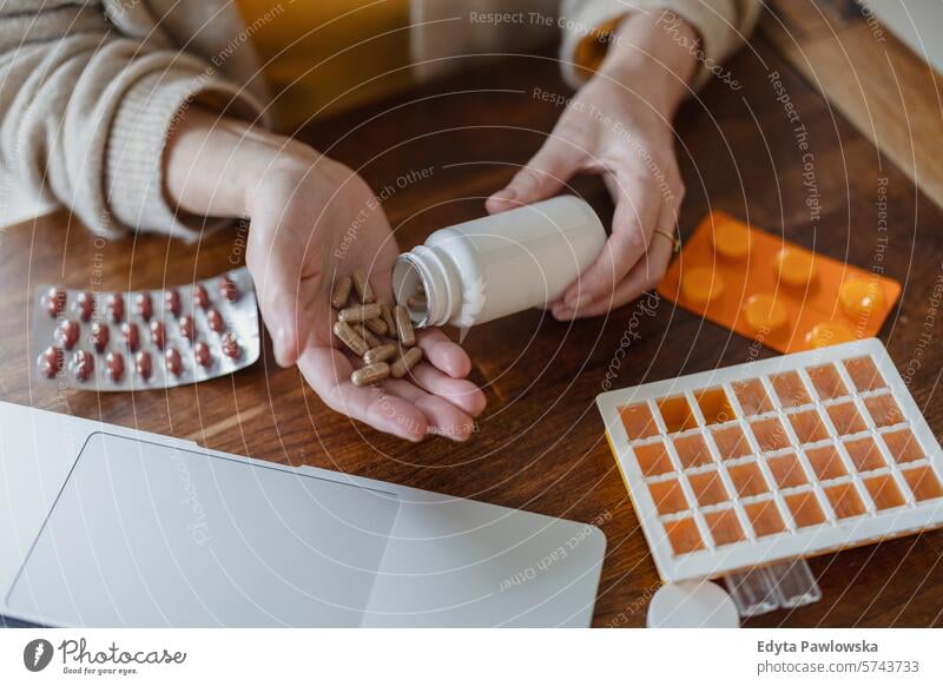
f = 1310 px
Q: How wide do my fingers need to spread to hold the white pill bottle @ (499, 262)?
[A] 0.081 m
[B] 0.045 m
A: B
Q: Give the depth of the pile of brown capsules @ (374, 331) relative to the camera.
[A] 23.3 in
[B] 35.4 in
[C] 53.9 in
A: A
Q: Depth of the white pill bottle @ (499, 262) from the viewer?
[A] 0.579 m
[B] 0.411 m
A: A
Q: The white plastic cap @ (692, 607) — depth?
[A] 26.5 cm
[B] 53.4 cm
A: B
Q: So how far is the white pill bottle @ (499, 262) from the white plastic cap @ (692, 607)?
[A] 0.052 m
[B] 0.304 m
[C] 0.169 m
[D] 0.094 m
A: C
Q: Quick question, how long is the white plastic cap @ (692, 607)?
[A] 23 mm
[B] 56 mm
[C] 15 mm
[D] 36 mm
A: D
